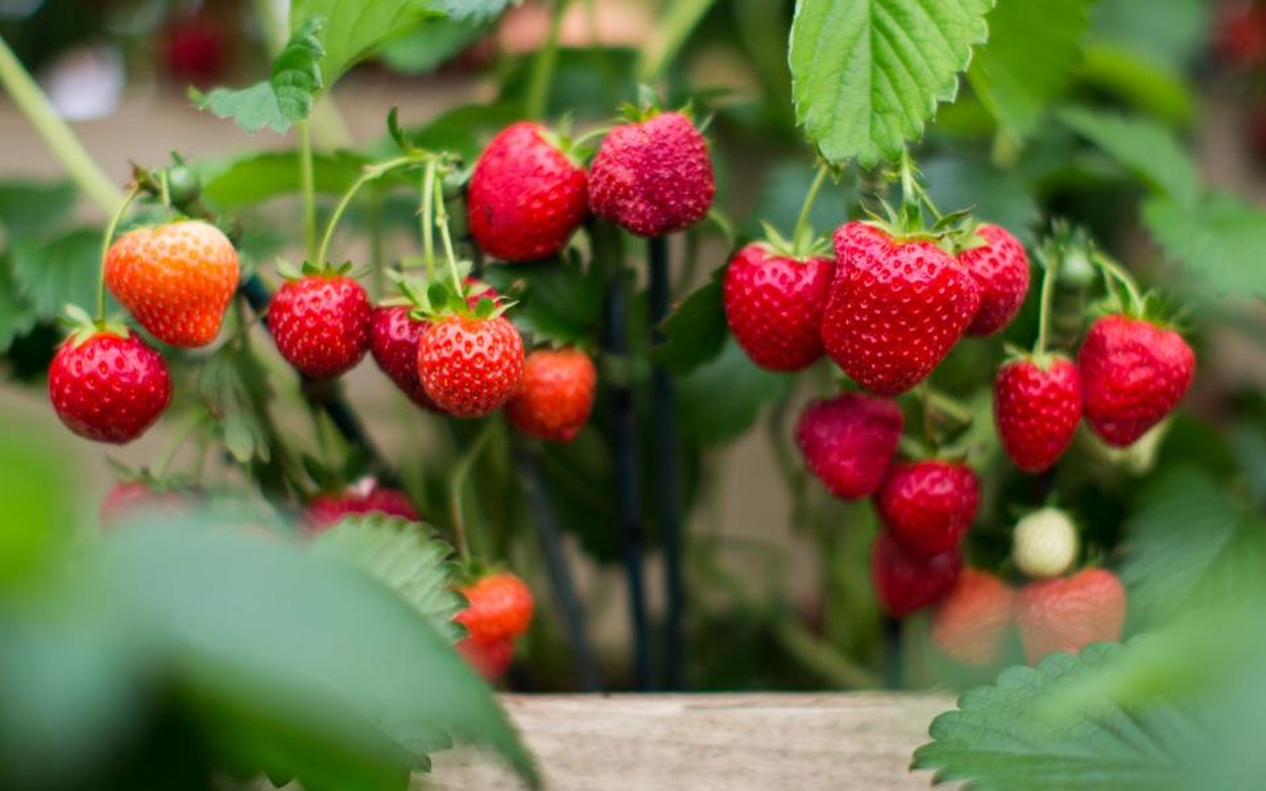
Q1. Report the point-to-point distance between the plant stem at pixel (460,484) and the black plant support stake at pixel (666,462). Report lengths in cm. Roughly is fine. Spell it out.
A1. Six centimetres

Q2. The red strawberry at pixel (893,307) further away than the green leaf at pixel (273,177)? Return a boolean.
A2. False

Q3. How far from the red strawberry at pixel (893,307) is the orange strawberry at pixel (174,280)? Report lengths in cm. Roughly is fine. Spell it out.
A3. Eighteen centimetres

